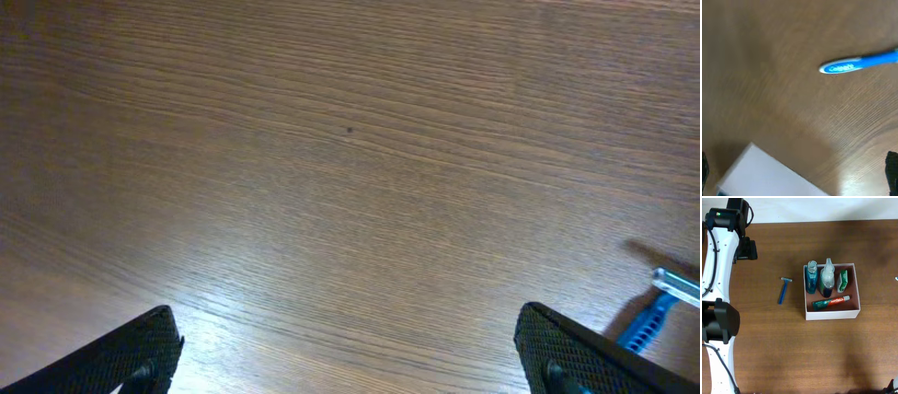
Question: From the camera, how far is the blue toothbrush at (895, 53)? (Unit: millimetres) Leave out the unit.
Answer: 176

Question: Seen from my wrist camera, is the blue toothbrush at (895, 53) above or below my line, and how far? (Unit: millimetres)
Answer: 38 up

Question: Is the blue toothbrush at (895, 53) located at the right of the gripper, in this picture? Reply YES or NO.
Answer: YES

